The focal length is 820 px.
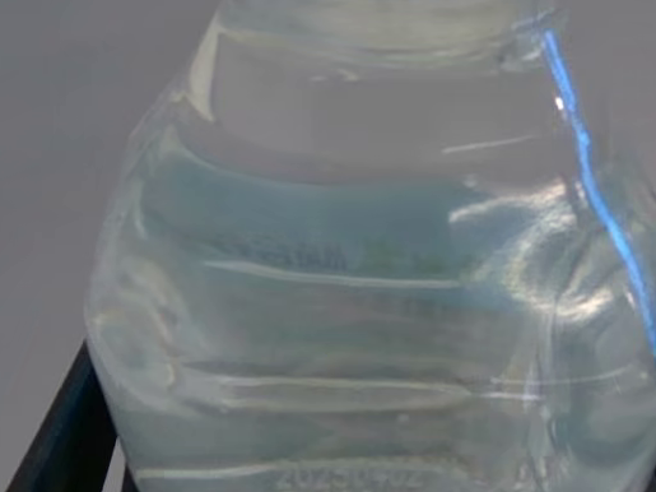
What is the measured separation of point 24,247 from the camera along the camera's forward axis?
0.216m

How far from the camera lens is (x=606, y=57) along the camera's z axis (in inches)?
11.00

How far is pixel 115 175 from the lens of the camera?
0.715ft

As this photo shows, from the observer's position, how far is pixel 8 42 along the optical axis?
187 mm

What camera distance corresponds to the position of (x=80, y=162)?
211 millimetres

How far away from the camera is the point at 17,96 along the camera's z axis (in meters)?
0.194

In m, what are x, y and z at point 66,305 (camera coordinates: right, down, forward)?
(-0.075, 0.017, 0.232)

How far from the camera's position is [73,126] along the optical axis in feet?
0.670

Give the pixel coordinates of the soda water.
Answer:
(396,309)

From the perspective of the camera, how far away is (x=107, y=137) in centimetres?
21.1

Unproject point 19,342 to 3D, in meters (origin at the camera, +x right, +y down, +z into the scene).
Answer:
(-0.089, 0.028, 0.232)
